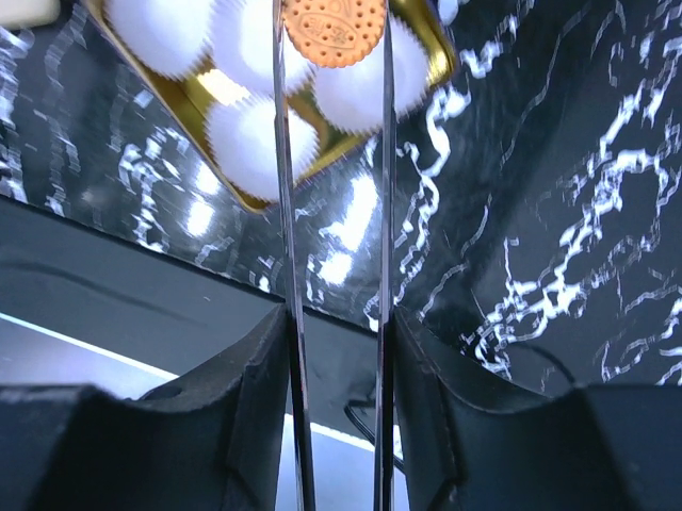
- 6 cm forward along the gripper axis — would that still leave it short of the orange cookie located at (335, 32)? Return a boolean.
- True
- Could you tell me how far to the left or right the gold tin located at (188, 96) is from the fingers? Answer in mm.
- Left: 106 mm
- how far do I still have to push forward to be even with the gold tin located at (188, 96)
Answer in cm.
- About 19.0 cm
